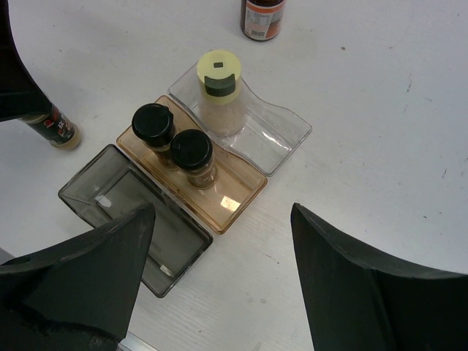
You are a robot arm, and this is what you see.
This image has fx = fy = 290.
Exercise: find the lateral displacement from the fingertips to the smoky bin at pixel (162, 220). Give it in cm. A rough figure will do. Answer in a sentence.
The left/right displacement of the smoky bin at pixel (162, 220) relative to the tool tip is 8 cm left.
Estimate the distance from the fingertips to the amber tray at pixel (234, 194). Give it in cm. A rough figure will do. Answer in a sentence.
The amber tray at pixel (234, 194) sits 22 cm from the gripper's fingertips.
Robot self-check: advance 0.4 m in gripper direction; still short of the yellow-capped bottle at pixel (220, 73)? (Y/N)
N
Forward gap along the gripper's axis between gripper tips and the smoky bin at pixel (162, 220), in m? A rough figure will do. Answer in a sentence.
The approach-axis offset between the TCP and the smoky bin at pixel (162, 220) is 0.11 m.
